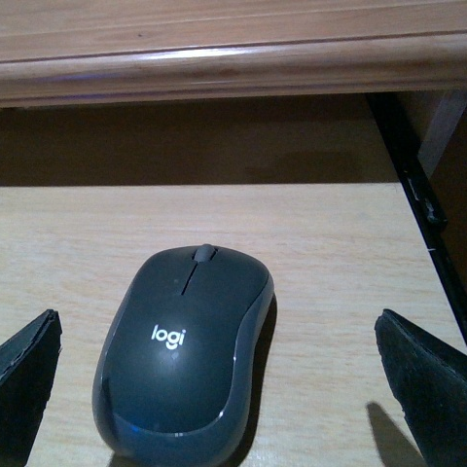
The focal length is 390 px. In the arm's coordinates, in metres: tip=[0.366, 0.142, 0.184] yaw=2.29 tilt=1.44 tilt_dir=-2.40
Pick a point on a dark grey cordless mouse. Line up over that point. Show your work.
Dark grey cordless mouse: pixel (185, 350)
Spot straight below the gripper: (221, 386)
Gap right in the image ≈ -0.011 m
Gap up in the image ≈ 0.010 m
Image right, in the arm's axes = (cos(yaw), sin(yaw)) = (cos(2.29), sin(2.29)) = (-0.659, 0.752)
Image up, in the arm's axes = (-sin(yaw), cos(yaw)) = (-0.752, -0.659)
Move = gap right × image right + gap up × image up = -0.011 × (-0.659, 0.752) + 0.010 × (-0.752, -0.659) = (0.000, -0.015) m
Target = tip + move = (0.366, 0.142) + (0.000, -0.015) = (0.366, 0.127) m
Length of the move = √(0.000² + (-0.015)²) = 0.015 m
Already lined up (within 0.02 m)? 0.015 < 0.02, so yes
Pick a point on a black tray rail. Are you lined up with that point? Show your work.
Black tray rail: pixel (426, 214)
Spot straight below the gripper: (221, 386)
Gap right in the image ≈ 0.108 m
Gap up in the image ≈ 0.094 m
Image right, in the arm's axes = (cos(yaw), sin(yaw)) = (cos(2.29), sin(2.29)) = (-0.659, 0.752)
Image up, in the arm's axes = (-sin(yaw), cos(yaw)) = (-0.752, -0.659)
Move = gap right × image right + gap up × image up = 0.108 × (-0.659, 0.752) + 0.094 × (-0.752, -0.659) = (-0.142, 0.019) m
Target = tip + move = (0.366, 0.142) + (-0.142, 0.019) = (0.224, 0.161) m
Length of the move = √((-0.142)² + 0.019²) = 0.143 m
Lined up (within 0.02 m)? 0.143 ≥ 0.02, so no
